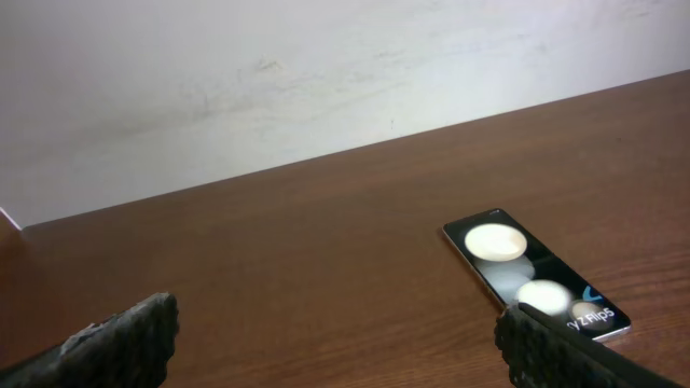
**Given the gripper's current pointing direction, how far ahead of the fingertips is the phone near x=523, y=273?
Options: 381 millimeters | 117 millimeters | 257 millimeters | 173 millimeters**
173 millimeters

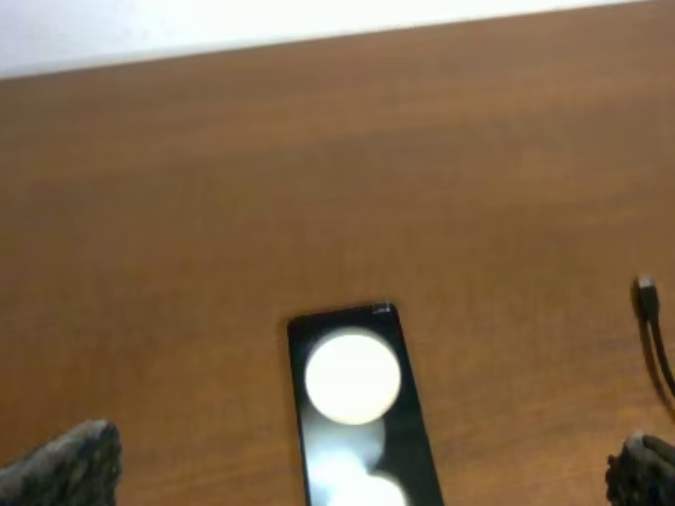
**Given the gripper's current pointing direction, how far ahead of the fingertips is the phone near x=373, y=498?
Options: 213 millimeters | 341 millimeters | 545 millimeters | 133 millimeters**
133 millimeters

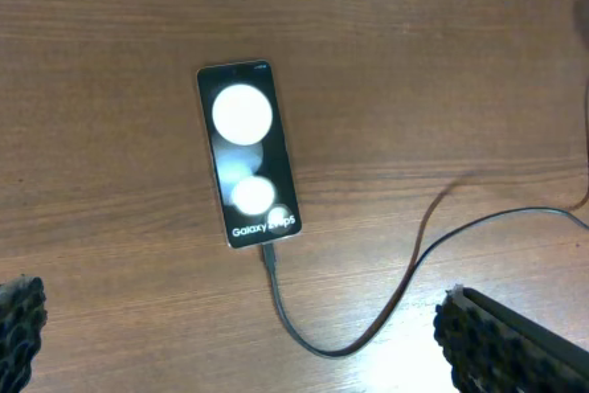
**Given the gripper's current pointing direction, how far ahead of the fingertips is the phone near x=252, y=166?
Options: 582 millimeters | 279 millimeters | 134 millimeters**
279 millimeters

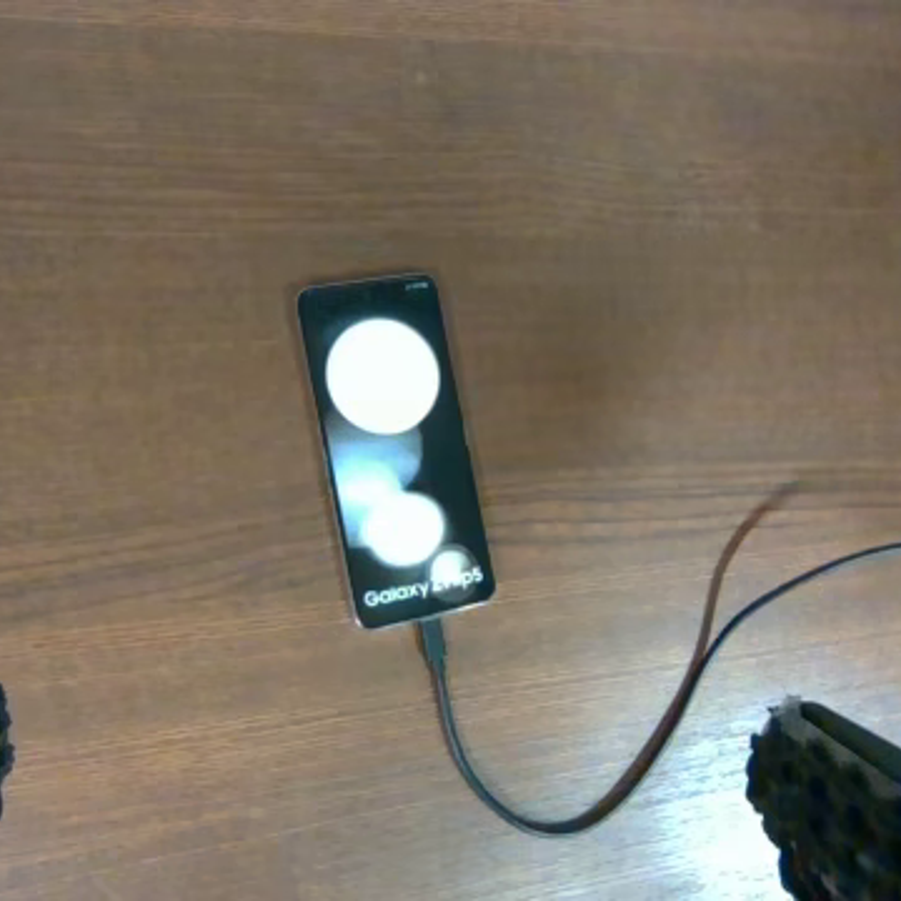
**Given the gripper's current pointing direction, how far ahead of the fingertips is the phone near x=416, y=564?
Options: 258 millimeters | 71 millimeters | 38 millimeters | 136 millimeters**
258 millimeters

